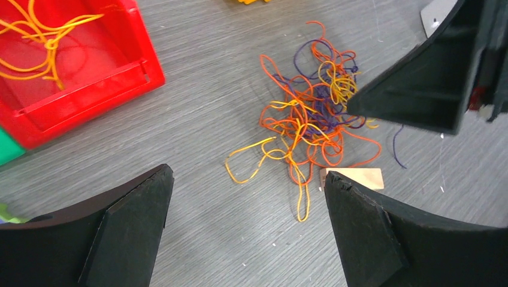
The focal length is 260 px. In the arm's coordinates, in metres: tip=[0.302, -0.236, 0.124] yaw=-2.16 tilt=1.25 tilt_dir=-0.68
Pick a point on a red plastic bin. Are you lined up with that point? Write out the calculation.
Red plastic bin: pixel (127, 78)
Going straight down, the gripper lands at: (216, 203)
Error right in the picture ≈ -0.089 m
Error up in the picture ≈ 0.093 m
Picture right, in the arm's axes = (cos(yaw), sin(yaw)) = (cos(-2.16), sin(-2.16)) = (-0.556, -0.831)
Picture up, in the arm's axes = (-sin(yaw), cos(yaw)) = (0.831, -0.556)
Move = error right × picture right + error up × picture up = -0.089 × (-0.556, -0.831) + 0.093 × (0.831, -0.556) = (0.127, 0.022) m
Goal = tip + move = (0.302, -0.236) + (0.127, 0.022) = (0.429, -0.214) m
Distance to move = √(0.127² + 0.022²) = 0.129 m
Lined up (within 0.02 m)? 0.129 ≥ 0.02, so no
